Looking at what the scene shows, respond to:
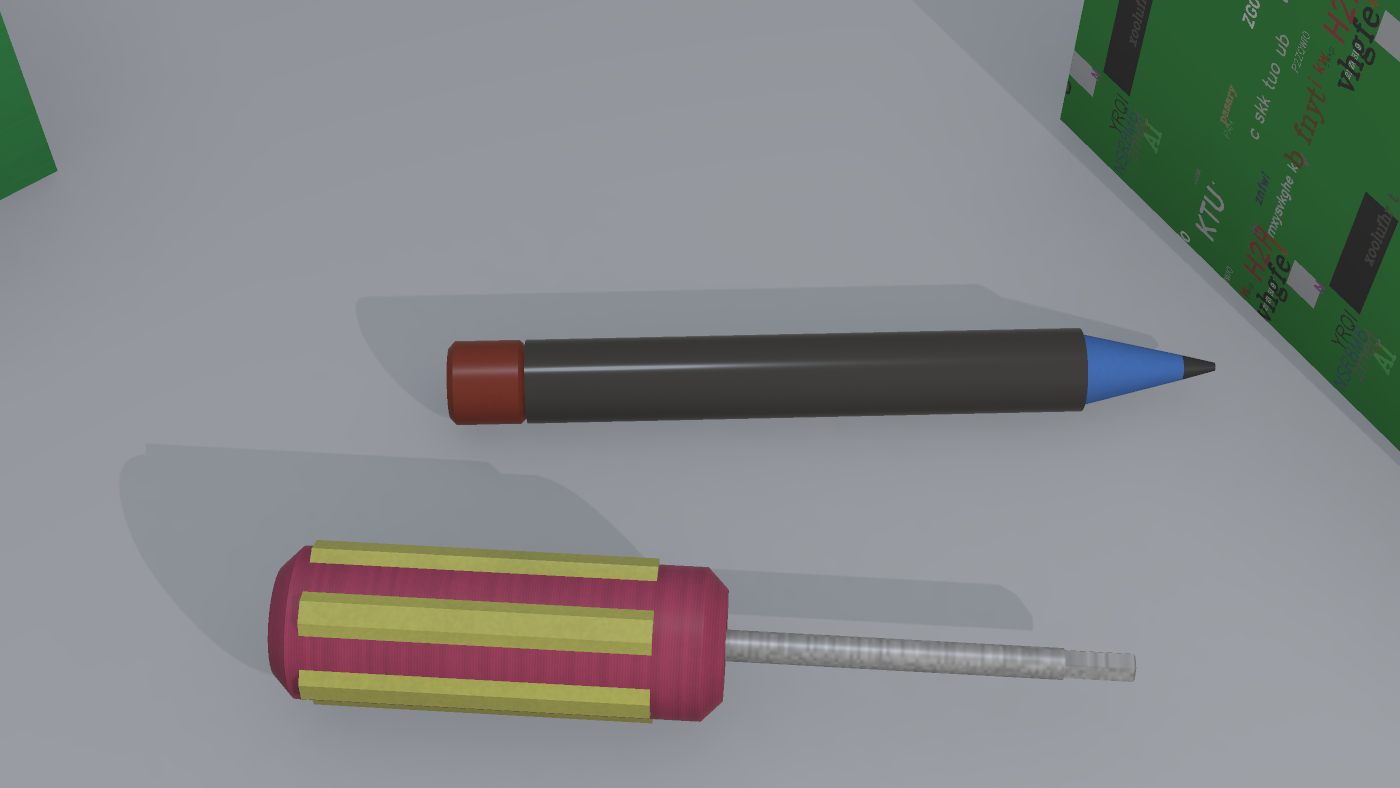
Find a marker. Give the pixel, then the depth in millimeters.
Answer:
[798,375], 337 millimeters

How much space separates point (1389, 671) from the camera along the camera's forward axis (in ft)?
1.052

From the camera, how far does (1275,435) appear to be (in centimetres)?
34.5

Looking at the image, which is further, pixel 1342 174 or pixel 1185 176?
pixel 1185 176

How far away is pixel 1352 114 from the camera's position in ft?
1.031

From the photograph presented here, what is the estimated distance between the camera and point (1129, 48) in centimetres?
35.4

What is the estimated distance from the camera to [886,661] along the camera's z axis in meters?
0.307

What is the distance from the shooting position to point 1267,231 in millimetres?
345

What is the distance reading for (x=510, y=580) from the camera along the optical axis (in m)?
0.303

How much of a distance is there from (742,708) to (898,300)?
0.262 feet

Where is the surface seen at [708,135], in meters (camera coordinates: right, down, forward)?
(0.002, -0.045, 0.381)

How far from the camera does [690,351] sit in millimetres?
338

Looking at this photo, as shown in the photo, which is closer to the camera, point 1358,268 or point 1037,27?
point 1358,268

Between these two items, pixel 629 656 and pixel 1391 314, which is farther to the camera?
pixel 1391 314

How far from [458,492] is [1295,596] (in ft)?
0.424

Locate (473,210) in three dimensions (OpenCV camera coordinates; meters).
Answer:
(-0.039, -0.031, 0.371)

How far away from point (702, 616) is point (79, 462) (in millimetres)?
108

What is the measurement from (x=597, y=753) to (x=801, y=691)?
0.031m
